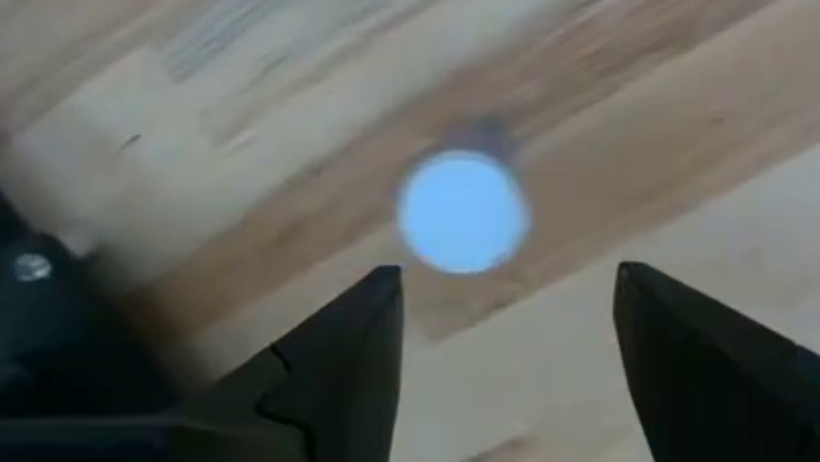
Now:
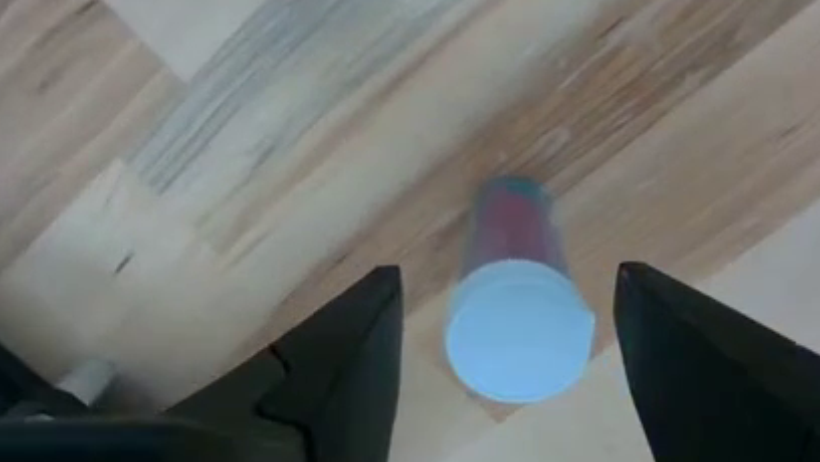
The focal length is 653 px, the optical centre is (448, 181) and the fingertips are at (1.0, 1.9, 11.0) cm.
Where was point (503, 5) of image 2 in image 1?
out of view
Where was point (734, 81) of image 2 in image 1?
[681, 69]
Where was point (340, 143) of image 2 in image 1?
[340, 65]
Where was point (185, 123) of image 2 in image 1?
[212, 24]
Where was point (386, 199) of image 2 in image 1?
[369, 122]
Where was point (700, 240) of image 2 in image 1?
[638, 202]
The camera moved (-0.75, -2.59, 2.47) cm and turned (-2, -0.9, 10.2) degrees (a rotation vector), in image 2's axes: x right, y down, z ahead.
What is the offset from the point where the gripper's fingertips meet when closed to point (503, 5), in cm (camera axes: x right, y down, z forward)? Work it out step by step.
Same point in image 1: out of view, so can't triangulate
Estimated depth ≈ 15.8 cm
Right of the camera = (x - centre x) × depth / focal length = (503 - 448) × 15.8 / 653 = 1.3 cm
Down from the camera = (y - centre y) × depth / focal length = (5 - 181) × 15.8 / 653 = -4.3 cm
Offset = (right, down, depth) - fingertips = (1.3, -4.3, 15.8) - (1.0, 1.9, 11.0) = (0.3, -6.2, 4.8) cm
Between the fingers? no
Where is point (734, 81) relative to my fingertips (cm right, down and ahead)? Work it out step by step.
Same point in image 1: (681, 69)
Lens distortion: small
With the camera's turn undone = (681, 69) rotated by (2, 0.9, -10.2) degrees = (669, 4)
Disparity in y = 4 - 81 = -77 px
Pixels from centre = 4 - 181 = -177 px
Depth = (focal length × move down - pixels from centre × move ahead) / disparity = (653 × (-2.59) - (-177) × 2.47) / (-77) = (-1691.27 - (-437.19)) / (-77) = -1254.08 / (-77) = 16.3 cm
Right of the camera = (x - centre x) × depth / focal length = (734 - 448) × 16.3 / 653 = 7.1 cm
Down from the camera = (y - centre y) × depth / focal length = (81 - 181) × 16.3 / 653 = -2.5 cm
Offset = (right, down, depth) - fingertips = (7.1, -2.5, 16.3) - (1.0, 1.9, 11.0) = (6.1, -4.4, 5.3) cm
Between the fingers? no
